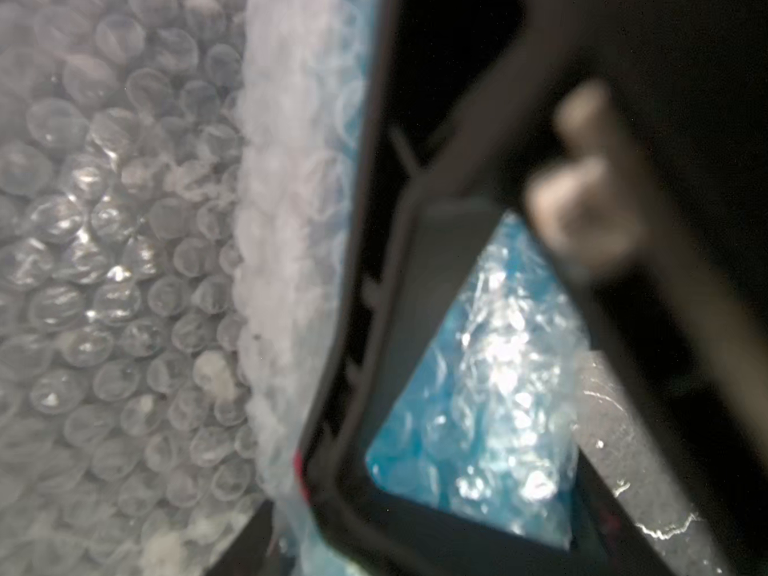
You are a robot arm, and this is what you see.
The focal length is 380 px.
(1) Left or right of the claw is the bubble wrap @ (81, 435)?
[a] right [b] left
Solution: b
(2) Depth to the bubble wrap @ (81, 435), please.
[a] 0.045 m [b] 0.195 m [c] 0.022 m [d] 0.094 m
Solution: d
